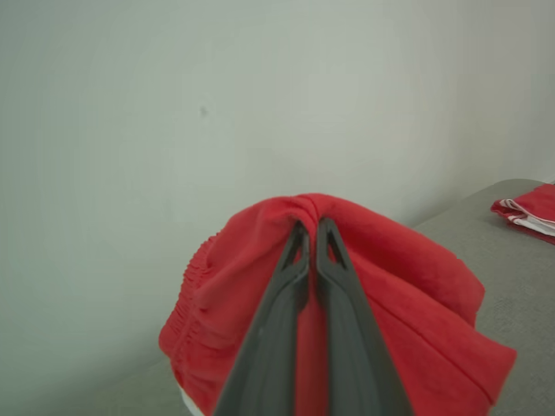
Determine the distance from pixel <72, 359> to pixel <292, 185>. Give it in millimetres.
420 millimetres

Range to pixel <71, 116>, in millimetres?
315 millimetres

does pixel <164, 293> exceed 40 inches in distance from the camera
no

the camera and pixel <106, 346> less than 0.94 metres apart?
yes

